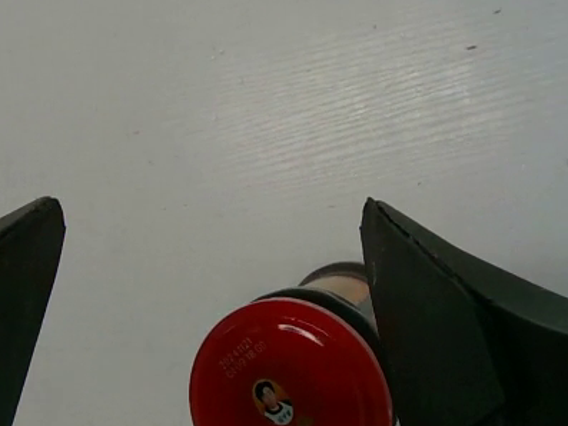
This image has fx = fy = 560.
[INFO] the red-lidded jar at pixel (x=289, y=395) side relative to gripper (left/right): right
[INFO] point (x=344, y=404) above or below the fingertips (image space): below
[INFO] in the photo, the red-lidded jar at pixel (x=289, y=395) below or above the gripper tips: below
